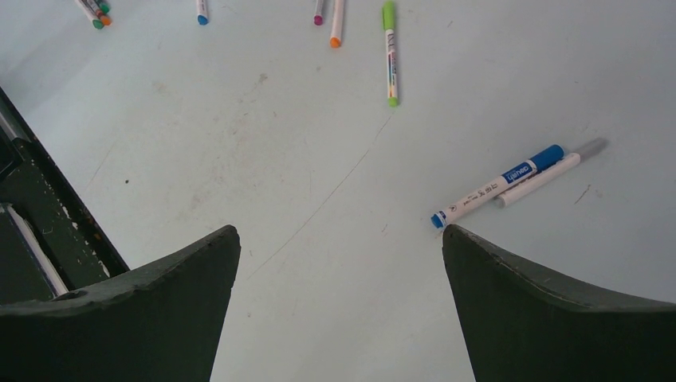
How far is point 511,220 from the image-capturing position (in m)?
0.333

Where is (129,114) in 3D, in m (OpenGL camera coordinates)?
(-0.277, 0.100, -0.446)

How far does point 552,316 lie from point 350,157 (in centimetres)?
31.5

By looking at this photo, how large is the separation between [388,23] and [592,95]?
9.25 inches

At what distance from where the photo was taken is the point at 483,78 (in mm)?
378

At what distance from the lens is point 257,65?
43.3 cm

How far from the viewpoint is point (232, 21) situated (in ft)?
1.509

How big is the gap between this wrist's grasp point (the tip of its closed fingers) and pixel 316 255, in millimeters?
212

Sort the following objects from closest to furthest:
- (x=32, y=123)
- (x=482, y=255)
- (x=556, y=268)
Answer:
(x=482, y=255) → (x=556, y=268) → (x=32, y=123)

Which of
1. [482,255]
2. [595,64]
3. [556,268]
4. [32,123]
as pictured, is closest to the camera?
[482,255]

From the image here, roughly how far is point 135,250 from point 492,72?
45.0 cm

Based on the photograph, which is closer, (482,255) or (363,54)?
(482,255)

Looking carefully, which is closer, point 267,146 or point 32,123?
point 267,146

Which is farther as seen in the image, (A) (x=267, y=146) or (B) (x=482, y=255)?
(A) (x=267, y=146)

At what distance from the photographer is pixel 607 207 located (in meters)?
0.322

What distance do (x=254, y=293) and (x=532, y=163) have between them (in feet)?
1.004

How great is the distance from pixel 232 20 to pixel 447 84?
299 mm

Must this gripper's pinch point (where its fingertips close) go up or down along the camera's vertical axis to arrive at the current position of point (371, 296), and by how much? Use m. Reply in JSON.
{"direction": "down", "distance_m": 0.085}

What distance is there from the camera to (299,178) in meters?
0.381

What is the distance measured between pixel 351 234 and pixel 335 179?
63 millimetres

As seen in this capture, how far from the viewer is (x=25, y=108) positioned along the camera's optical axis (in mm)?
479

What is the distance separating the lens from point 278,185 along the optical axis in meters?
0.383

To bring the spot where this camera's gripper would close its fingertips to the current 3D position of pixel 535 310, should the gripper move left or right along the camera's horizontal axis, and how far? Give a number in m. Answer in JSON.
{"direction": "right", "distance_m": 0.046}

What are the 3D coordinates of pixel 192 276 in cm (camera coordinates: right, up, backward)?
(-4.5, -2.6, -10.3)

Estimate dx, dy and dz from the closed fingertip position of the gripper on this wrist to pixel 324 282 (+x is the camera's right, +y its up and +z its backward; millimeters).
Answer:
(-16, -74, -196)

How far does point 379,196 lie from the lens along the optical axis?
0.361 metres

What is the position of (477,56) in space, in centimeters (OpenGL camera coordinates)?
(15.4, 15.3, -38.7)
